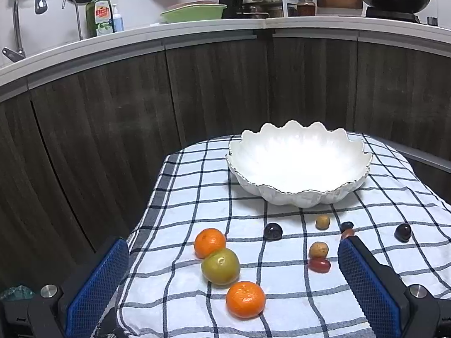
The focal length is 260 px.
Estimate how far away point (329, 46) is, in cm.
74.1
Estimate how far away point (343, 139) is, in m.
0.53
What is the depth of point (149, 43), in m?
0.62
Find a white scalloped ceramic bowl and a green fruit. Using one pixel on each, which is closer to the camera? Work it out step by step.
White scalloped ceramic bowl: at (301, 166), depth ≈ 54.1 cm
Green fruit: at (221, 267), depth ≈ 28.6 cm
Comparison: 28.6 < 54.1
Answer: green fruit
